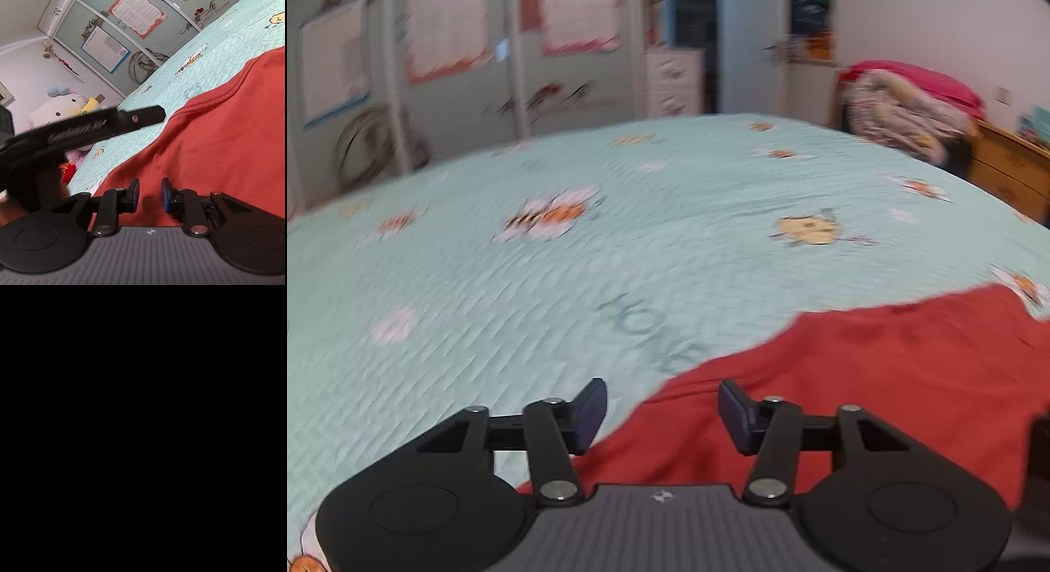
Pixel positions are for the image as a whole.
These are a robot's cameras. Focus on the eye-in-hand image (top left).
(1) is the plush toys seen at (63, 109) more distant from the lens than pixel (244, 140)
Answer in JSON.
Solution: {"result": true}
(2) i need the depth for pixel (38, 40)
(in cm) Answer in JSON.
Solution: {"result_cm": 167.7}
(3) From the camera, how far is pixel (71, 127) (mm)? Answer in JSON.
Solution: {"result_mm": 103}
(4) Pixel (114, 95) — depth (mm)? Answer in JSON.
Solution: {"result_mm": 2205}
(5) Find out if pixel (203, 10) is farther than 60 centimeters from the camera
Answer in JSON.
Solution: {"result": true}
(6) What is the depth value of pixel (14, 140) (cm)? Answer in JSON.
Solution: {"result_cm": 9.2}
